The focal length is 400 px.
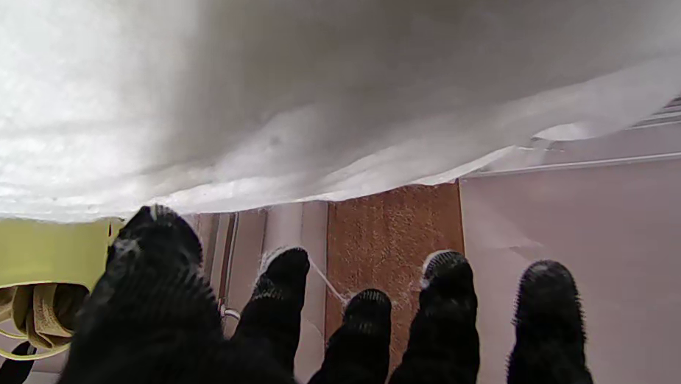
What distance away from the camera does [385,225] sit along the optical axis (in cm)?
45.4

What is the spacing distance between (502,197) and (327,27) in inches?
15.16

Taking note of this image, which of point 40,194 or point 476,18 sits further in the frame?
point 40,194

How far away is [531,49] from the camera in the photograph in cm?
8.6

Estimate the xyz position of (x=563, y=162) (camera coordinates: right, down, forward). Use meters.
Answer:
(0.221, -0.029, 0.402)

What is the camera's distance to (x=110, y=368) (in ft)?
0.190

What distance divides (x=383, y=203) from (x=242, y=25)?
40.1 centimetres

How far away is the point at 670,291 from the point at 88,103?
0.437m

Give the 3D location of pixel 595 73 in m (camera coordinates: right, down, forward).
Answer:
(0.062, -0.029, 0.098)

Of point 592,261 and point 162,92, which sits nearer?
point 162,92

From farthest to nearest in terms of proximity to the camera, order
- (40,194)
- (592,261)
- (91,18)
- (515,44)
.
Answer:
(592,261) > (40,194) > (515,44) > (91,18)

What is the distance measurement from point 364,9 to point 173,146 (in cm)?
5.5

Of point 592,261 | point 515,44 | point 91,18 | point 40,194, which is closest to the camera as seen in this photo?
point 91,18

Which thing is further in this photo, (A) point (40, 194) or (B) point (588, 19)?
(A) point (40, 194)

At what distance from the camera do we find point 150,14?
0.202 feet

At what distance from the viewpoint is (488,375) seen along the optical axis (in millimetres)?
385

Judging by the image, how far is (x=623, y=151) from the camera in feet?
1.269

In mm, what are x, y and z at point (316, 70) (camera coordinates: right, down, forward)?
(-5, -24, 79)

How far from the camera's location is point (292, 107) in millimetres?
88

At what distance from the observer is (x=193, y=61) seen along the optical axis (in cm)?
7.2

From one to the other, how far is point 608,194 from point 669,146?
6.9 centimetres

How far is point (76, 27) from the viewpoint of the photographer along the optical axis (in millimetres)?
61
